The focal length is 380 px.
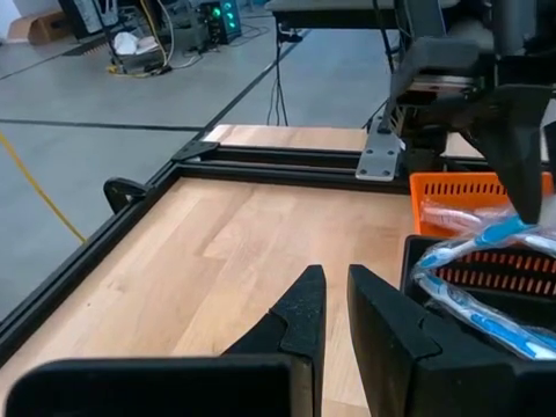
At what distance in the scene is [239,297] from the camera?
38.8 cm

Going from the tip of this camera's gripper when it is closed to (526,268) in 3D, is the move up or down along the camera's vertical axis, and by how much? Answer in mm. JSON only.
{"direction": "down", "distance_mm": 31}

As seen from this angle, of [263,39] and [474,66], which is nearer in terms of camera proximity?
[474,66]

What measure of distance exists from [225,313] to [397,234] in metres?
0.210

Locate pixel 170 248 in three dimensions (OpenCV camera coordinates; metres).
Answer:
(-0.131, 0.049, 0.466)

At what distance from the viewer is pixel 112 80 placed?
4031 mm

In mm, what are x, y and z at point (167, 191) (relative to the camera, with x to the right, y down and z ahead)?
(-164, -25, 567)

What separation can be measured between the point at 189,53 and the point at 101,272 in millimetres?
4494

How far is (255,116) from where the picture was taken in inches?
111.32

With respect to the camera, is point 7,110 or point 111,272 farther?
point 7,110

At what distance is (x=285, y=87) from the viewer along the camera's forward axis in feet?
10.274

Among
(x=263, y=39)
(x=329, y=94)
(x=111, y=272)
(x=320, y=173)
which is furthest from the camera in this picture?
(x=263, y=39)

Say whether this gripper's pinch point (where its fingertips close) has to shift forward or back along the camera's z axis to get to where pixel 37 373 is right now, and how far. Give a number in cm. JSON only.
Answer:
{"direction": "back", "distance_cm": 7.2}

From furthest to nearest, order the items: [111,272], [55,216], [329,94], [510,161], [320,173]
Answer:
[329,94] > [55,216] > [320,173] > [111,272] > [510,161]

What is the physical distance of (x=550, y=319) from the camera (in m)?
0.306

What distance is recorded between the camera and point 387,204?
46.9 cm

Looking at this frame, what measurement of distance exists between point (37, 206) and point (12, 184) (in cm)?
43.7

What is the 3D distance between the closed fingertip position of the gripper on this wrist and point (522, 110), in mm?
166

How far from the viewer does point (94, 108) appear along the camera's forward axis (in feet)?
11.279

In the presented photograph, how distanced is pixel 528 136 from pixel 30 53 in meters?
6.613

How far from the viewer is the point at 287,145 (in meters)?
0.619

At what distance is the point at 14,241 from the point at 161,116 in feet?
4.841

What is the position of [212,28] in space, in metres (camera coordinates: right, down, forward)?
(-0.756, -2.096, 4.408)

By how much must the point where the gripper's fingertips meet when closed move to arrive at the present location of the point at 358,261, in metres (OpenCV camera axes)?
(0.072, 0.037, 0.293)

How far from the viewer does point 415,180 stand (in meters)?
0.411

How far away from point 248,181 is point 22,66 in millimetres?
5782

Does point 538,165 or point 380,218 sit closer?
point 538,165
